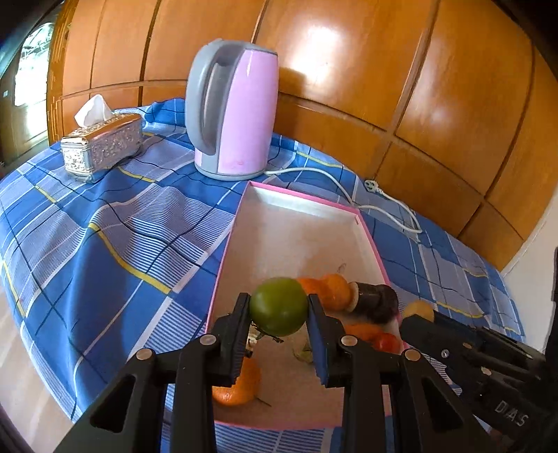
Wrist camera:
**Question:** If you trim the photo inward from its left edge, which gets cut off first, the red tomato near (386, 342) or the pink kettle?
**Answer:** the pink kettle

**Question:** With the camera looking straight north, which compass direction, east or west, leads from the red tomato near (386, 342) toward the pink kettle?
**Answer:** west

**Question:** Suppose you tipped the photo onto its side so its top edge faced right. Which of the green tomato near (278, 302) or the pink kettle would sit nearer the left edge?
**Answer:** the green tomato

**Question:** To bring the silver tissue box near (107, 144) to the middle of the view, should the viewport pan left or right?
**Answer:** left

